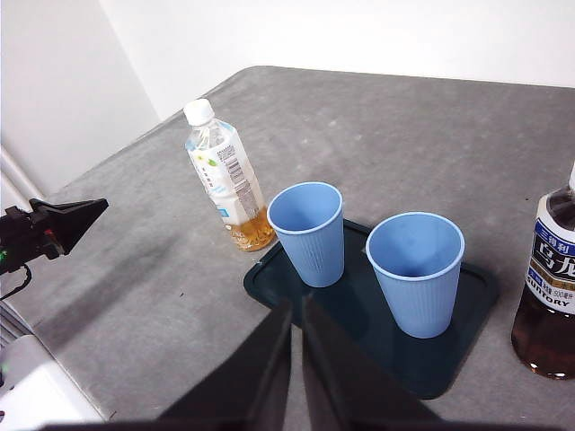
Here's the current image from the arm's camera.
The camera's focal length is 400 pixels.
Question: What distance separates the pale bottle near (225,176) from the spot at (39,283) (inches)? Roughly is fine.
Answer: 15 in.

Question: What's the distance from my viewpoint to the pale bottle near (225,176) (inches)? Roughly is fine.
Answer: 18 in.

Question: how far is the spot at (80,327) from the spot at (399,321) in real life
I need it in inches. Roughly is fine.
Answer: 16 in.

